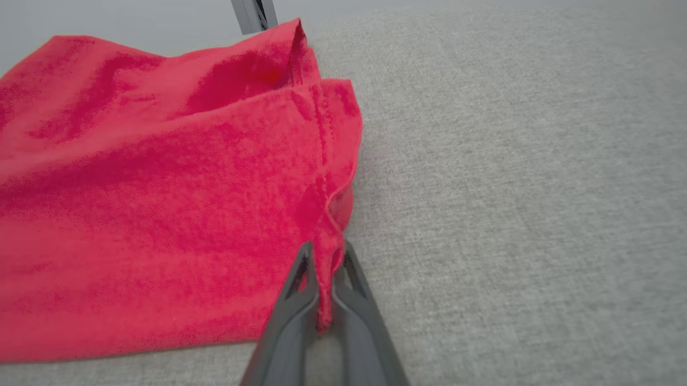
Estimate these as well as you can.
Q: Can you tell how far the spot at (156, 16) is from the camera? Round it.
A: 53 centimeters
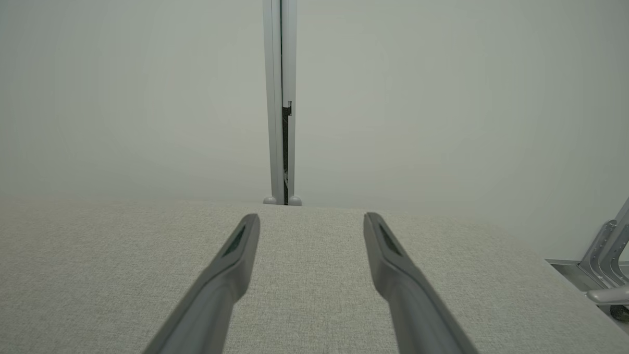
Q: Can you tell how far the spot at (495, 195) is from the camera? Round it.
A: 73 centimeters
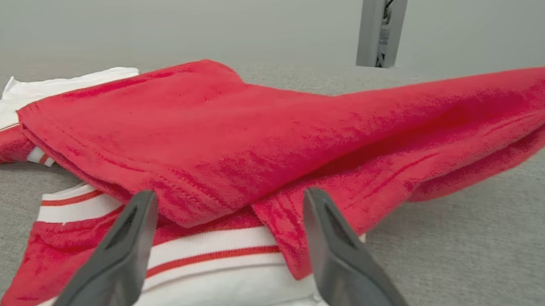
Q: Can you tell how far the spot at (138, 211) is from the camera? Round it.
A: 9 centimeters
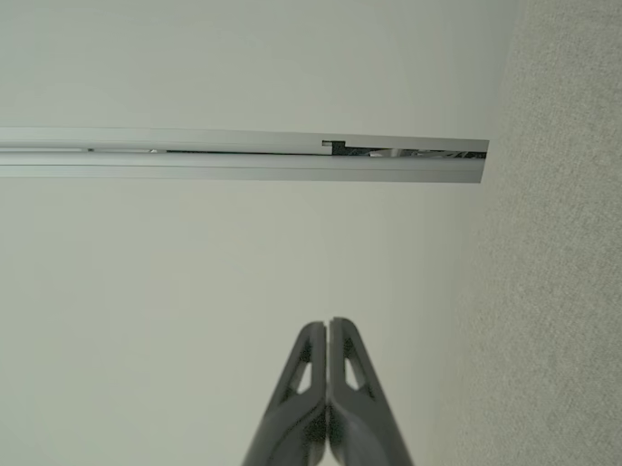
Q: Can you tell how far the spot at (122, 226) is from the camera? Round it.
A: 73 centimeters
